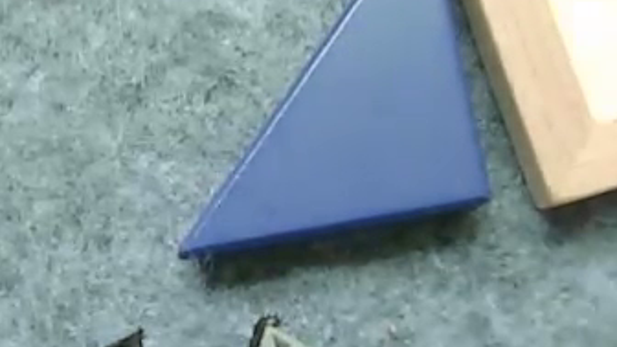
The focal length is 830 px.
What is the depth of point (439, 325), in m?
0.131
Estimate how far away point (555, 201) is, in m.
0.122
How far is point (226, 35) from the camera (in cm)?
13.9
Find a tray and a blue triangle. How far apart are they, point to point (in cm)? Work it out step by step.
Tray: at (516, 17), depth ≈ 12.4 cm
Blue triangle: at (357, 120), depth ≈ 12.6 cm
Gap in the image plane ≈ 2.8 cm
Depth gap = 12.6 - 12.4 = 0.2 cm
Total distance = √(gap in the image plane² + depth gap²) = √(2.8² + 0.2²) = 2.8 cm
